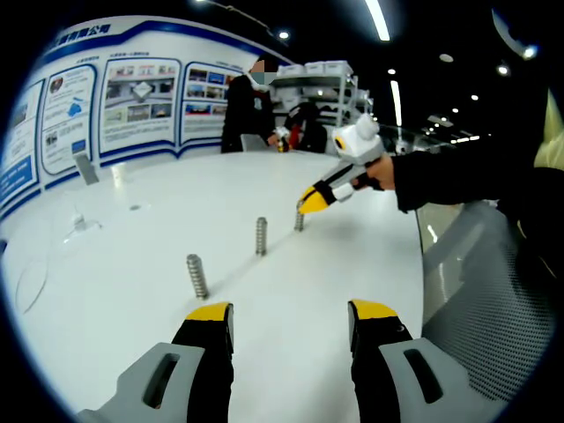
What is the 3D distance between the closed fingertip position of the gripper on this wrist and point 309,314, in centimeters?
8.6

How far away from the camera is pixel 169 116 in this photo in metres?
1.591

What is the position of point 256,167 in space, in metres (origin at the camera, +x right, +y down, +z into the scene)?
(-0.136, -0.221, 0.825)

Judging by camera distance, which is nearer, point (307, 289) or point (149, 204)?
point (307, 289)

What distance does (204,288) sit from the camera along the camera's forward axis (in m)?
0.182

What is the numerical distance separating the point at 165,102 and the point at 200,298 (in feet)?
7.348

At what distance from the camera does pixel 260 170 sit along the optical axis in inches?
31.00

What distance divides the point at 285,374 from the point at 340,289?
5.12 inches

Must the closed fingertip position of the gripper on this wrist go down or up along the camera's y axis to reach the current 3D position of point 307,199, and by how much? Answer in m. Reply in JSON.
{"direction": "up", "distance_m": 0.088}

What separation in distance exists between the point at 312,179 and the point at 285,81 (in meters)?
2.526

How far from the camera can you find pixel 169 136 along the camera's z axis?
5.589 feet

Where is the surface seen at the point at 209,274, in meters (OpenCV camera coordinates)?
(-0.101, 0.076, 0.221)

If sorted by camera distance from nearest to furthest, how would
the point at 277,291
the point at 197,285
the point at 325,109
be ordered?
the point at 197,285 < the point at 277,291 < the point at 325,109

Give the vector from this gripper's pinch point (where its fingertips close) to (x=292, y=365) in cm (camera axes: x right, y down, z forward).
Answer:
(0.1, 7.4, 1.2)

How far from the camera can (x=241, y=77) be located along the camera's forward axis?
1.135m

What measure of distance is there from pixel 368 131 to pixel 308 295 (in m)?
0.251

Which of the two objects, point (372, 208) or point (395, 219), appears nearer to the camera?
point (395, 219)

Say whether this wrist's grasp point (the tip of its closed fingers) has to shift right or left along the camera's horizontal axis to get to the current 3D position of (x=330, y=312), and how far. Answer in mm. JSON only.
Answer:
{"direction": "right", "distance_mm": 46}

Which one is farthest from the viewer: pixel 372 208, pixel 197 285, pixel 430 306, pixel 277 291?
pixel 372 208

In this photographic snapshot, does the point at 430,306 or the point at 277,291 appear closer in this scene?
the point at 277,291

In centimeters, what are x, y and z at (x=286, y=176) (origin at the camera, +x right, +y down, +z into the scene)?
(0.0, -15.5, 72.0)

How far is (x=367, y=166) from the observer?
0.277 m

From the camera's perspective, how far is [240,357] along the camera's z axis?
0.423ft

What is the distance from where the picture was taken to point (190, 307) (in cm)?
16.9

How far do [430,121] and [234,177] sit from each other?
233.30 inches

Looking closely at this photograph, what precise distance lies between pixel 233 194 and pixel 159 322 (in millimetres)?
391

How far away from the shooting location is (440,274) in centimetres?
24.5
